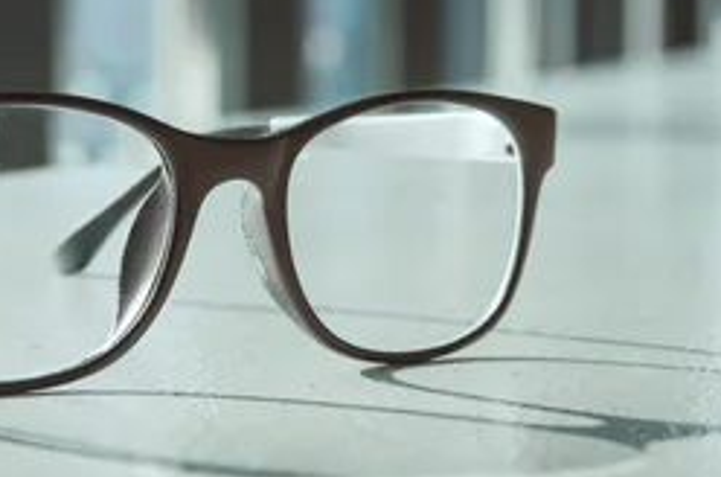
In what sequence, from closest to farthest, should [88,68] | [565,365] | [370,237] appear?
[565,365], [370,237], [88,68]

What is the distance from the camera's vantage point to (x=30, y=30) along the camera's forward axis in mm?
1601

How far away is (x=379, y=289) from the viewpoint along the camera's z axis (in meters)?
0.66

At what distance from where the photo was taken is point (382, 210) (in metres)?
0.95

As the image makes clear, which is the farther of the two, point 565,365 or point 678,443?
point 565,365

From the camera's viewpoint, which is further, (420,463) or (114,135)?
(114,135)

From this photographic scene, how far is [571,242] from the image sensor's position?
83 cm

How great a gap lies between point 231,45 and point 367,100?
71.9 inches

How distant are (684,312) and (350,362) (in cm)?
15

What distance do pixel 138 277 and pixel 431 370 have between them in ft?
0.25

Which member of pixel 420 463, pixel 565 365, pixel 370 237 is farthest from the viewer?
pixel 370 237

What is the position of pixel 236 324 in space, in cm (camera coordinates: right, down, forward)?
(-3, 2, 56)

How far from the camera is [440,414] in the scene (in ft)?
1.40

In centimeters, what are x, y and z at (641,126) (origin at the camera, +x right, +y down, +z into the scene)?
(26, -10, 183)

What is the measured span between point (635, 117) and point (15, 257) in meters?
1.33

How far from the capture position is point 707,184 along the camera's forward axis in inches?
46.9

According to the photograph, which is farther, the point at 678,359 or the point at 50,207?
the point at 50,207

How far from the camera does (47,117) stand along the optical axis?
53cm

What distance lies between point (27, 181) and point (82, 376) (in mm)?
608

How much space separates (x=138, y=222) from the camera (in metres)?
0.50

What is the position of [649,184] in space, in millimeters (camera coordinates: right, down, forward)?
(168, -32, 1167)

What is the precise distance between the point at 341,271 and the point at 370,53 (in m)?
2.28

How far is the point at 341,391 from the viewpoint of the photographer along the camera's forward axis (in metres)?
0.45
